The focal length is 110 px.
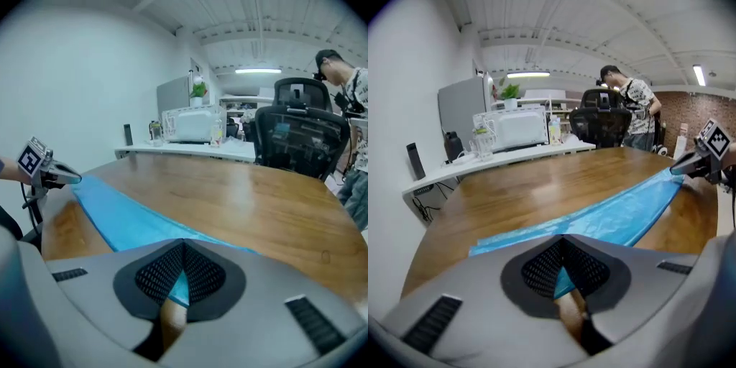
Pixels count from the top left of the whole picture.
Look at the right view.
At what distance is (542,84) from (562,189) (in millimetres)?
4134

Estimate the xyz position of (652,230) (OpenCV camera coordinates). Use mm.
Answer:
(155, 75, 124)

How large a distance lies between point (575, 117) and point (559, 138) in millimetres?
308

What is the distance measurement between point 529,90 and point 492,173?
13.119 feet

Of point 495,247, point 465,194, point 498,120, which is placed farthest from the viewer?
point 498,120

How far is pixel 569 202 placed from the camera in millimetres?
213

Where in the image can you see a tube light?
(528,74)

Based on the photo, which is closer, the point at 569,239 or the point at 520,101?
the point at 569,239

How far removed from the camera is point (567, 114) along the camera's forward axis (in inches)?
125.33

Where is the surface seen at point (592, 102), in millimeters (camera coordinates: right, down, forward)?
(301, -622, 670)

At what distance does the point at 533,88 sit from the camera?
2.862m

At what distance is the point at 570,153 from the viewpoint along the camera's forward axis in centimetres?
52.8

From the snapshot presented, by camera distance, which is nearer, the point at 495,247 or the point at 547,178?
the point at 495,247

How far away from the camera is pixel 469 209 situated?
21.7 centimetres

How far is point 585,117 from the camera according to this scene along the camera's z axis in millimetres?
719

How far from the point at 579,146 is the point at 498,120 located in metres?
0.495

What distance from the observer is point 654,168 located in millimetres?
316

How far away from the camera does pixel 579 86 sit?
290.4 centimetres
